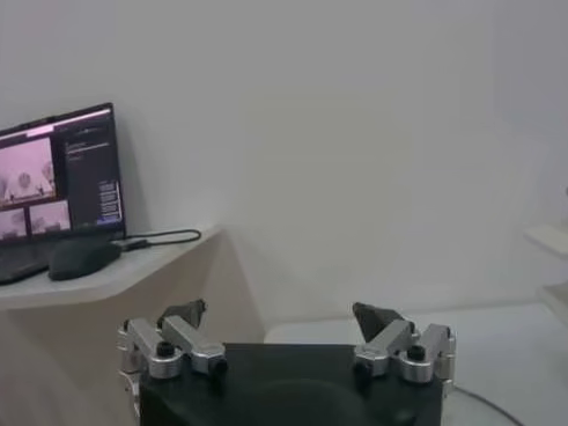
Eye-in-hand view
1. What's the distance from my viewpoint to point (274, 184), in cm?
68.0
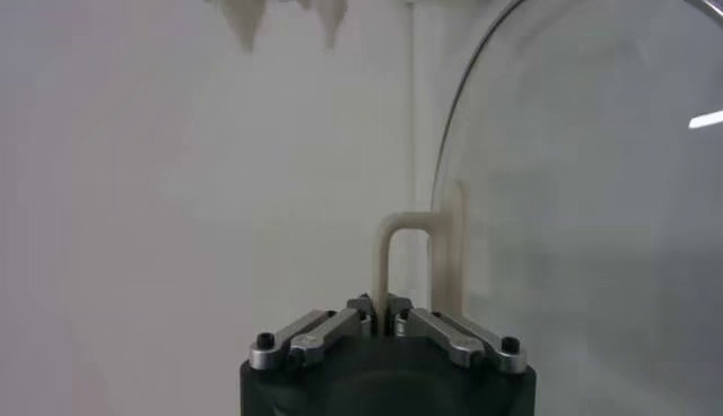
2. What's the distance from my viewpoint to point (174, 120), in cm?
40.8
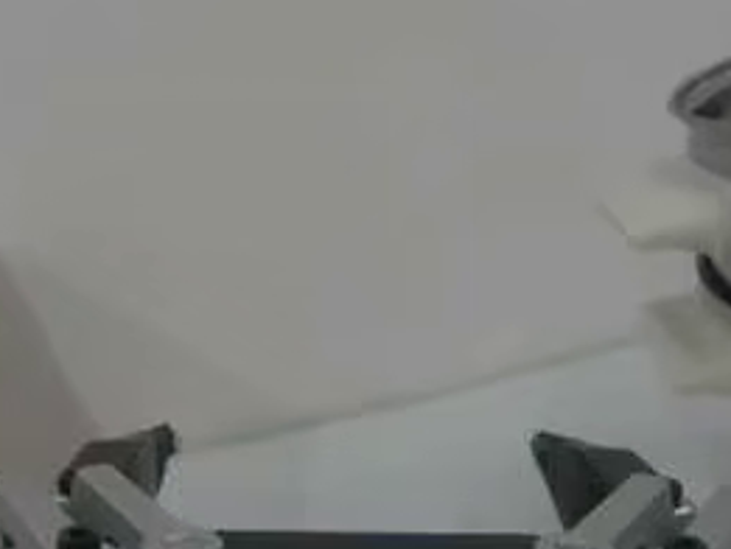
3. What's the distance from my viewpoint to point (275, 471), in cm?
63.8
